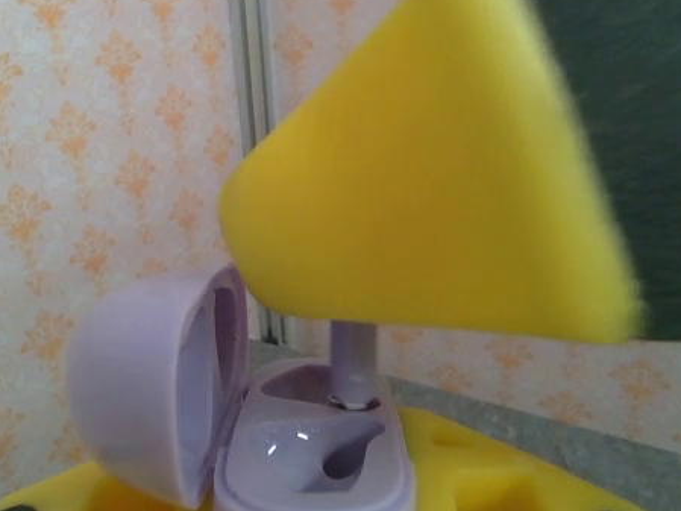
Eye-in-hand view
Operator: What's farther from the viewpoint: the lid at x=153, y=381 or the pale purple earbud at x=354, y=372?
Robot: the pale purple earbud
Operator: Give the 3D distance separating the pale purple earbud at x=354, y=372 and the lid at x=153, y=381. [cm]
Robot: 3.3 centimeters
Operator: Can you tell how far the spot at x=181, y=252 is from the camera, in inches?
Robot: 28.3 inches
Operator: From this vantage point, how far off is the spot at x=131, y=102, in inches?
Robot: 23.9 inches
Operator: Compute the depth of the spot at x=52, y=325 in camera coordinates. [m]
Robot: 0.568 meters
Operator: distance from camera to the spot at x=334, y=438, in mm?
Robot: 72 millimeters
